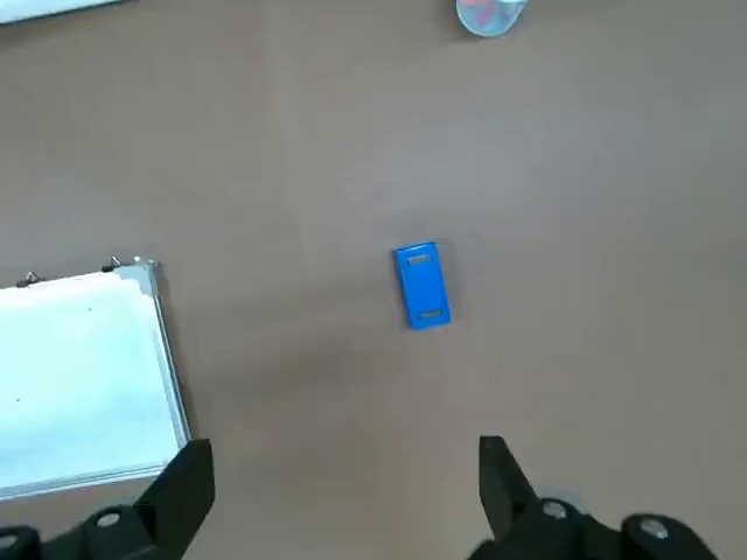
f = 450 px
- the blue eraser near 418,265 lateral position vs fingertips (centimetres; count right as positive): 6.2
